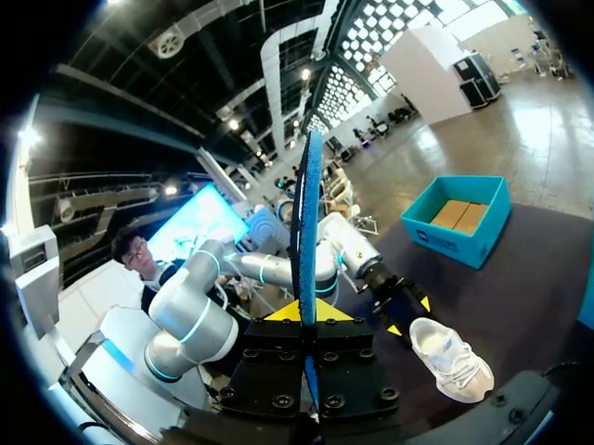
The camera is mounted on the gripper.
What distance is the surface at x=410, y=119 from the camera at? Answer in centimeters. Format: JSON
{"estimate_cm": 623}
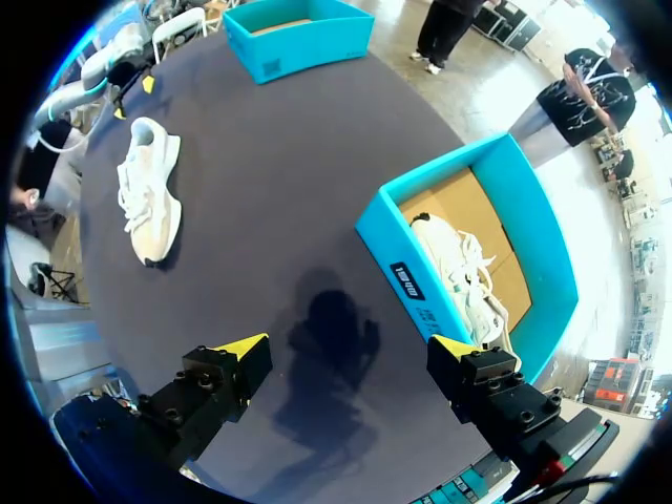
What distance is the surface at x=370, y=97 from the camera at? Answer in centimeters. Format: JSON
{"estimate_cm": 39}
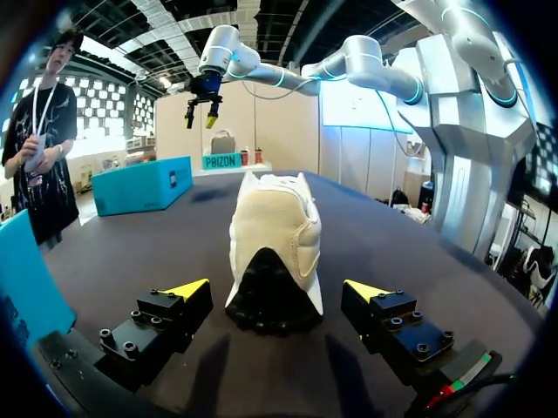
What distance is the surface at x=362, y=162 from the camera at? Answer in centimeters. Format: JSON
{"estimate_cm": 240}
